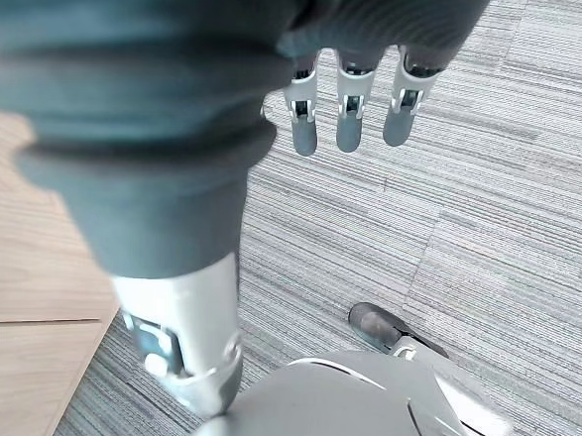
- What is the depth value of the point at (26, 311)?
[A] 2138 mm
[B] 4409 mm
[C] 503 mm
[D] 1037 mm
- C
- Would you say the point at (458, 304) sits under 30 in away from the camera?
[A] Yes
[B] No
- A
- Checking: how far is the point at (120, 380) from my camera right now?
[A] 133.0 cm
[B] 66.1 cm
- B
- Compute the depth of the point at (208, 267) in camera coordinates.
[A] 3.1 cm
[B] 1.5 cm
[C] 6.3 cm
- C
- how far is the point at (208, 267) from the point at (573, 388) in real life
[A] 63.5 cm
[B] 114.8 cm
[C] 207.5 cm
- A
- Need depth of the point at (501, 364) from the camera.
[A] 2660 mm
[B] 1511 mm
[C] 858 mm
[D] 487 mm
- D
